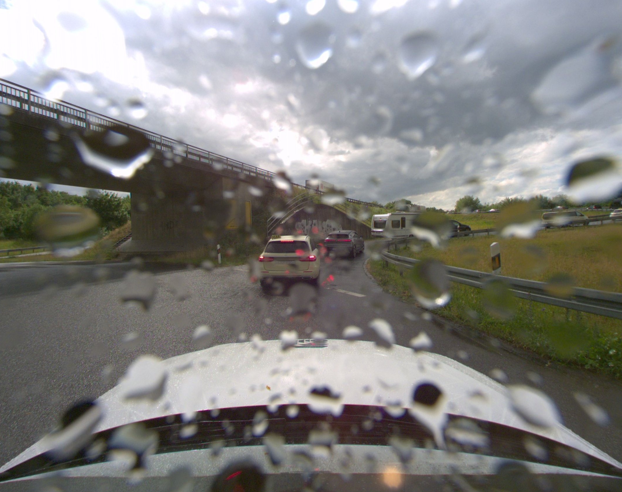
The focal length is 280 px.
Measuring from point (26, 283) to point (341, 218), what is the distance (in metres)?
23.7

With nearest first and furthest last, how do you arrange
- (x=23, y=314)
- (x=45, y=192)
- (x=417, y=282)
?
1. (x=23, y=314)
2. (x=417, y=282)
3. (x=45, y=192)

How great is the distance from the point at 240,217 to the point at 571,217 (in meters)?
36.7

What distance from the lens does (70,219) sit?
2189 inches

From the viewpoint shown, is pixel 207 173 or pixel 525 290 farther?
pixel 207 173

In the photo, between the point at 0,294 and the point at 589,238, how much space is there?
30.6 metres

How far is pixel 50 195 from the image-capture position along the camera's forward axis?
71.6 metres

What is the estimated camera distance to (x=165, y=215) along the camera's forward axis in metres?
25.2

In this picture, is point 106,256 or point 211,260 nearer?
point 211,260

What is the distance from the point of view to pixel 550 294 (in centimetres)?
421

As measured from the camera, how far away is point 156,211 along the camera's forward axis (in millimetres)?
25559

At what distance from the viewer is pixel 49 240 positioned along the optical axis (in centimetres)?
5248

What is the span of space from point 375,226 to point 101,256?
24915mm

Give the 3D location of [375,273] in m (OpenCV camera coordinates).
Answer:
(2.21, 0.94, 9.93)

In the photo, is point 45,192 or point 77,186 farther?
point 45,192

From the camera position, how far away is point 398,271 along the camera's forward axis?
30.6 ft

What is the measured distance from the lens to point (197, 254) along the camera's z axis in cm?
1906

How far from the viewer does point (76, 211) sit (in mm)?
57021

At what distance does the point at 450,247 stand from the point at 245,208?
13.5 metres

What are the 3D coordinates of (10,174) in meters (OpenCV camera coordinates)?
(-17.79, -4.18, 15.86)

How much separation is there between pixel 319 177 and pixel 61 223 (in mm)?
52497

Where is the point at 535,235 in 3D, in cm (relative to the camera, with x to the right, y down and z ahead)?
(1879, -93, 2453)

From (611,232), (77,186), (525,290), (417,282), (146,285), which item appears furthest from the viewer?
(611,232)
